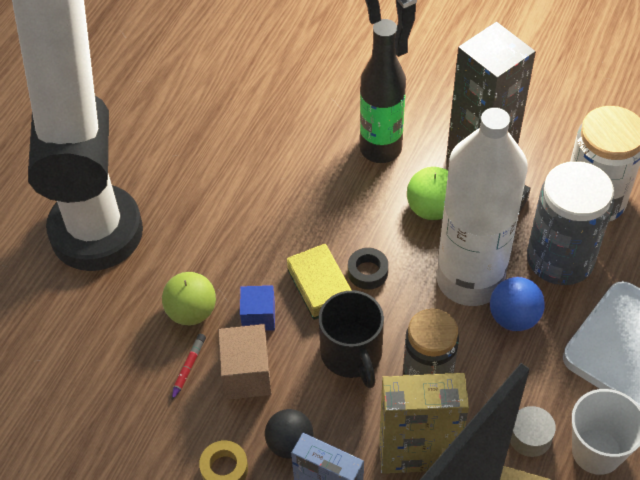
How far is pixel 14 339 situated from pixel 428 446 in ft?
1.78

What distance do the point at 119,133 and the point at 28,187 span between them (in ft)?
0.49

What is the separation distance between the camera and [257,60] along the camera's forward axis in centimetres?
170.6

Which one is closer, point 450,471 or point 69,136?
point 450,471

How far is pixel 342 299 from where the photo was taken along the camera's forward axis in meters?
1.39

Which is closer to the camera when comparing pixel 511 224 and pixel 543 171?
pixel 511 224

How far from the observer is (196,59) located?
1710 millimetres

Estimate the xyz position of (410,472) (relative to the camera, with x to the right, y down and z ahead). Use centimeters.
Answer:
(10.5, 27.0, 132.5)

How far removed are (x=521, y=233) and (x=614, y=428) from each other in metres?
0.30

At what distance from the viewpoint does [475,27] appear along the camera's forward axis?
173.6cm

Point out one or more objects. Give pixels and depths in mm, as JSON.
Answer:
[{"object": "bottle", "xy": [382, 98], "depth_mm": 1479}, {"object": "jar", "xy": [570, 223], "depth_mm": 1356}]

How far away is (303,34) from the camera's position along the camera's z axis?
1.74m

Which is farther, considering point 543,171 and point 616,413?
point 543,171

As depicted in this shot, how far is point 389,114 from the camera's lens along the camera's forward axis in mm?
1506

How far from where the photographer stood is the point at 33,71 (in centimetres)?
123.1

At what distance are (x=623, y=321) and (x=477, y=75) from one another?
358mm

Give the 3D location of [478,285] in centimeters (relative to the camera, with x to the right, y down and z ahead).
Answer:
(19.6, 5.6, 141.3)

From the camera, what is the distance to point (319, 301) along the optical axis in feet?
4.68
